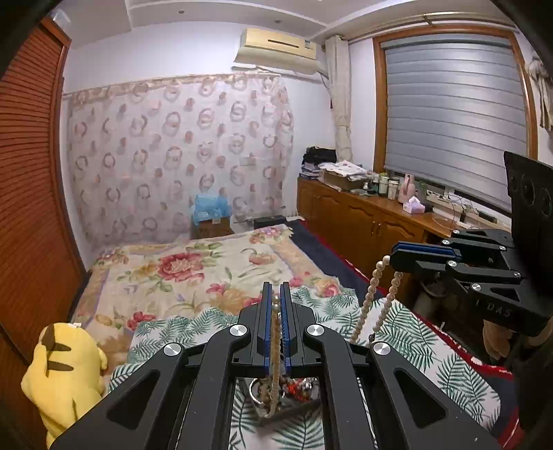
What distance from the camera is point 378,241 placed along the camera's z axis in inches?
57.69

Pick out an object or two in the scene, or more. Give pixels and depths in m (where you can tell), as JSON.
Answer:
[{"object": "floral bedspread", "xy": [194, 270], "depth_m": 1.065}, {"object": "wooden cabinet", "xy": [363, 215], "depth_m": 1.576}, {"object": "yellow plush toy", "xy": [62, 367]}, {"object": "pearl necklace", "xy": [369, 296]}, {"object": "leaf-print cloth", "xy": [414, 332], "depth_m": 0.375}]

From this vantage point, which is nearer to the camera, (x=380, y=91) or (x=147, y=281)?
(x=147, y=281)

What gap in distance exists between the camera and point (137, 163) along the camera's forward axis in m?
1.54

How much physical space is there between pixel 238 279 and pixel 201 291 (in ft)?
0.64

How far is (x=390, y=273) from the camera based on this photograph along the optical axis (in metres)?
1.38

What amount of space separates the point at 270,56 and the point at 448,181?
1.94 m

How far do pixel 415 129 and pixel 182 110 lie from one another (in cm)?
207.3

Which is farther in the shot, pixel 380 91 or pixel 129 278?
pixel 380 91

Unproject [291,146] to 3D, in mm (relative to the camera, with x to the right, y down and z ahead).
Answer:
(164, -952, 2143)

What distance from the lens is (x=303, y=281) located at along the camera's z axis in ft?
3.33

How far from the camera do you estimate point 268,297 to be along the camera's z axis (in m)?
0.10

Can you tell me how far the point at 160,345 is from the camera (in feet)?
1.89

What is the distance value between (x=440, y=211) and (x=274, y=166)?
1626mm

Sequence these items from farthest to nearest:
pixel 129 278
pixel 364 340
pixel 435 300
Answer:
pixel 435 300
pixel 129 278
pixel 364 340

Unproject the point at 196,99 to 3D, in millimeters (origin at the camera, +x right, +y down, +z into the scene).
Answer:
(-728, -1248, 1562)

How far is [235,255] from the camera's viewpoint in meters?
1.23

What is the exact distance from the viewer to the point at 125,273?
93.6cm
